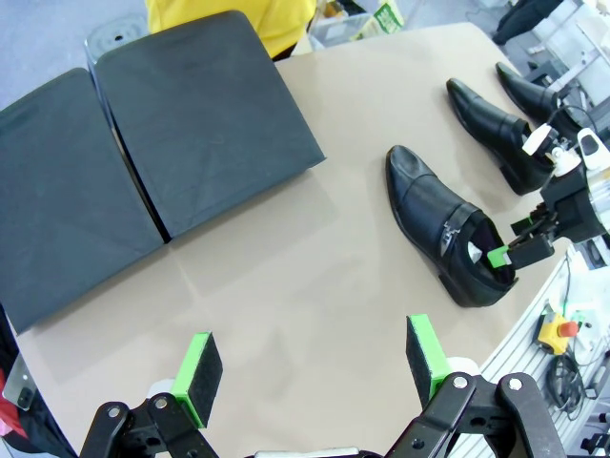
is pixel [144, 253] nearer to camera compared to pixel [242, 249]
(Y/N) Y
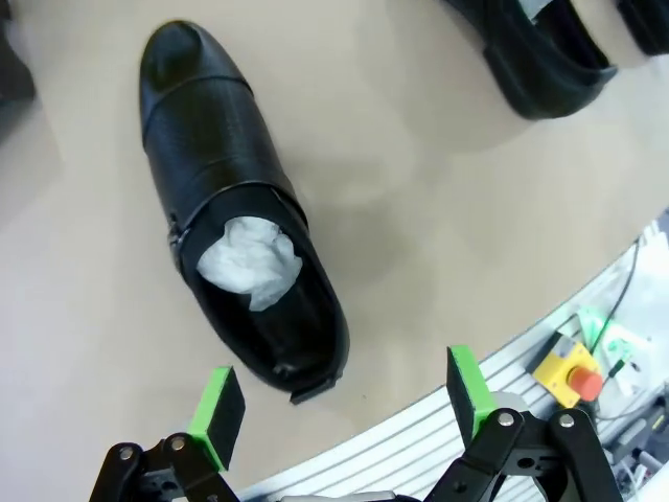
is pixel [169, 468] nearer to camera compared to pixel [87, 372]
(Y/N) Y
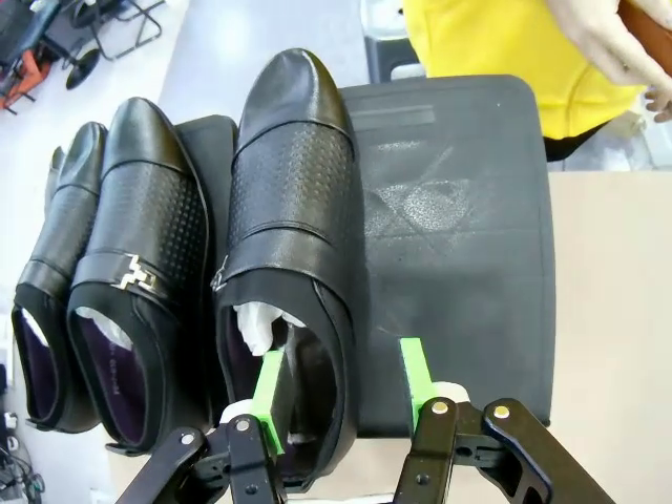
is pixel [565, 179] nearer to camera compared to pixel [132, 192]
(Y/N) N
